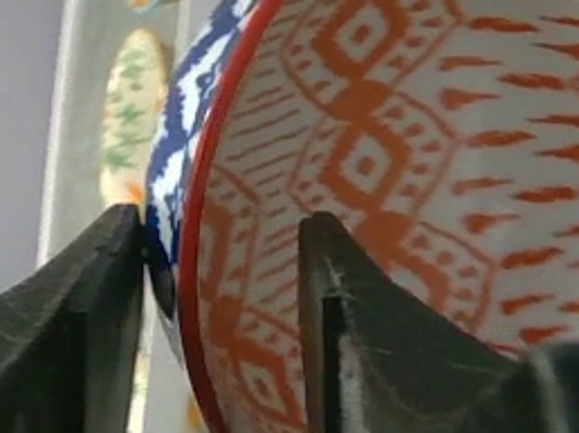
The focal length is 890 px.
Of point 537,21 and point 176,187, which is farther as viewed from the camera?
point 537,21

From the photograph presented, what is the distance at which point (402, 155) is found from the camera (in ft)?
0.593

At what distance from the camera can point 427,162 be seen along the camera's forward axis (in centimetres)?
18.4

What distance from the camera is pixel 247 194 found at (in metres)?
0.161

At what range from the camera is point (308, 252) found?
118mm

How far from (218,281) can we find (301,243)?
0.035 m

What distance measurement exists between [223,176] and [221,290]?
20 millimetres

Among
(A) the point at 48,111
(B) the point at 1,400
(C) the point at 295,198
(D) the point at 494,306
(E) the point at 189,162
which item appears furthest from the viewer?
(A) the point at 48,111

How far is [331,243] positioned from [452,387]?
48mm

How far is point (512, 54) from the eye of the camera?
0.588 ft

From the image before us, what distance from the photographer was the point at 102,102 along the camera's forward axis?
0.776 m

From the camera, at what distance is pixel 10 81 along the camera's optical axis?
0.894 m

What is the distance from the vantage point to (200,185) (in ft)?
0.414

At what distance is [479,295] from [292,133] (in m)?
0.055

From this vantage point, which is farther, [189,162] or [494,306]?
[494,306]

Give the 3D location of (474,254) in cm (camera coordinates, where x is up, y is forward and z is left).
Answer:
(-0.8, 18.9, -3.9)

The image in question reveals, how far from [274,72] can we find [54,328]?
8.2 centimetres

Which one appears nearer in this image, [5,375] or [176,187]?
[5,375]

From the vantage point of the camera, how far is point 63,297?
101 millimetres

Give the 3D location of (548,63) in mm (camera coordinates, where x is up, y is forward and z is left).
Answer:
(31, 181, -53)

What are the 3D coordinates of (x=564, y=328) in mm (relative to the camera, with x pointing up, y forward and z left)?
(-23, 193, -58)

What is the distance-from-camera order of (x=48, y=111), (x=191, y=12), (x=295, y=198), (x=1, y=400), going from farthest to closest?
(x=48, y=111) → (x=191, y=12) → (x=295, y=198) → (x=1, y=400)
